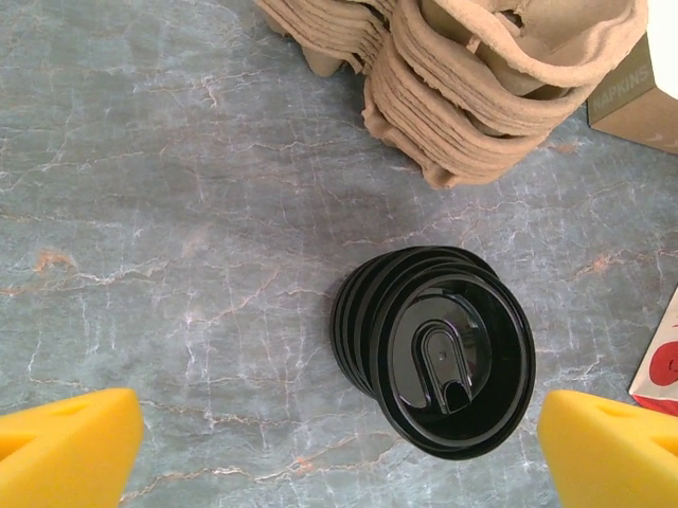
I want to know the distance between the gripper fingertips and the lids near [440, 355]. A rough figure will do. about 130 mm
